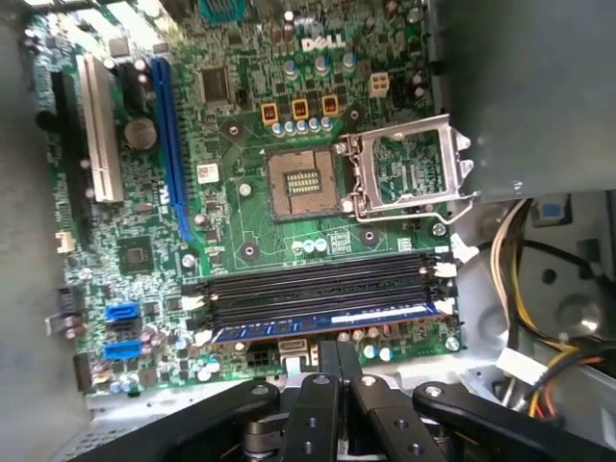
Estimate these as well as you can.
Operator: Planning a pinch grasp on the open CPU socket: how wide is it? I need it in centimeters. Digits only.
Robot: 4.0
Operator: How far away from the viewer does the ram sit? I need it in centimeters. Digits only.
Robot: 22.1
